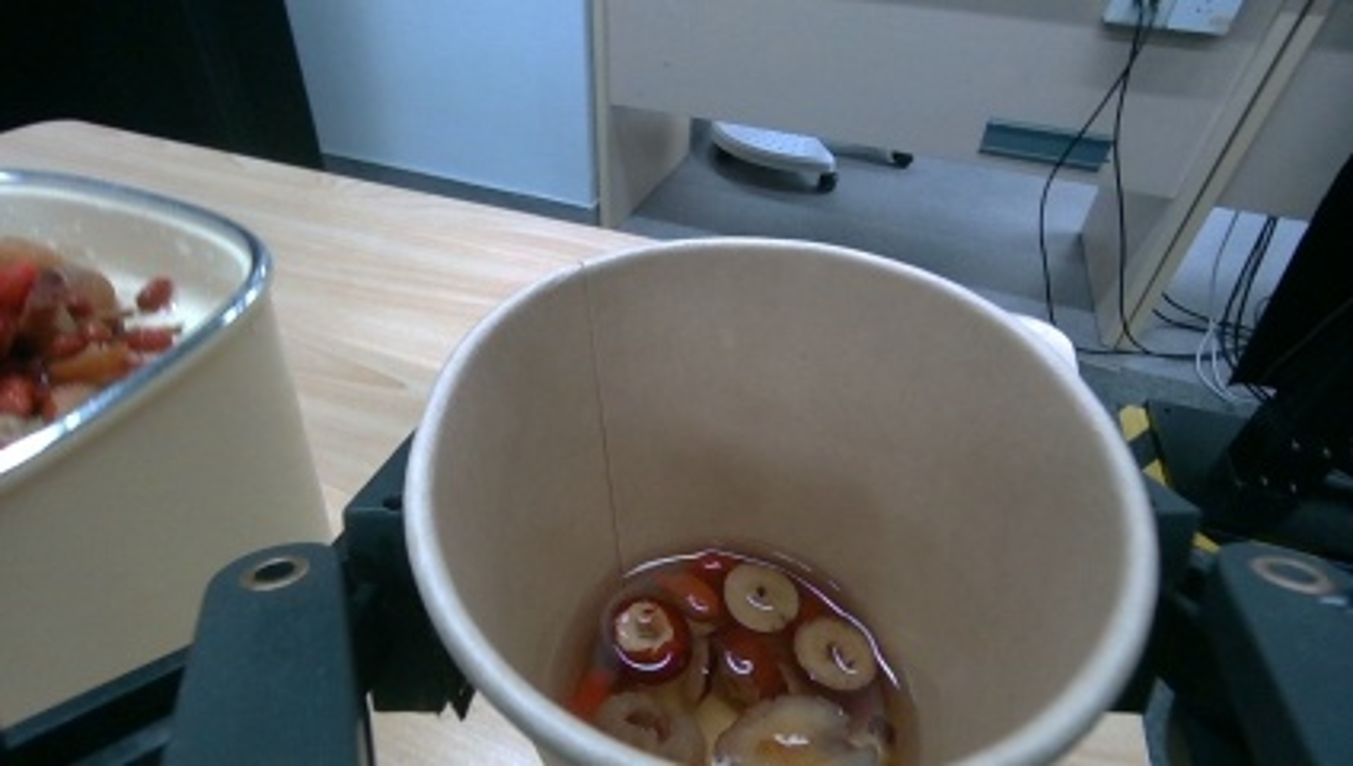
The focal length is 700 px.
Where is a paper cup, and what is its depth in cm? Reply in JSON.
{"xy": [780, 493], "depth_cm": 12.9}
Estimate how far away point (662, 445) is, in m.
0.121
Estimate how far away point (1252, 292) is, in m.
1.416
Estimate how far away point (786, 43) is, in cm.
132.6
